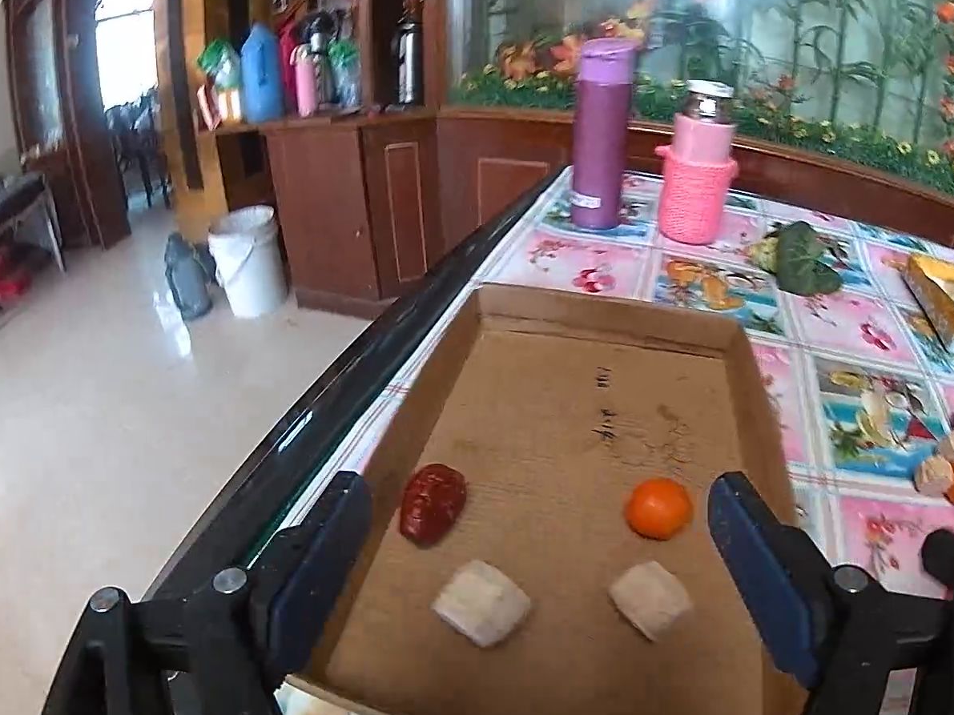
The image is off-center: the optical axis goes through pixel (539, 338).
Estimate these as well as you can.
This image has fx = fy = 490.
in camera coordinates (x forward, y right, z down), what is the position of the pink knitted-sleeve jar? use cm. Answer: [51.3, 16.8, -15.5]
Express the location of the purple flask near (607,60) relative to the camera as a 3D vector in cm, with the axes being x forward, y right, z down. Answer: [45.5, 7.0, -29.5]
How many cm is the dark brown wrinkled date from the camera along each axis? The axes are x forward, y right, z down; give signed x, y, z. Answer: [23.0, -5.3, 7.7]
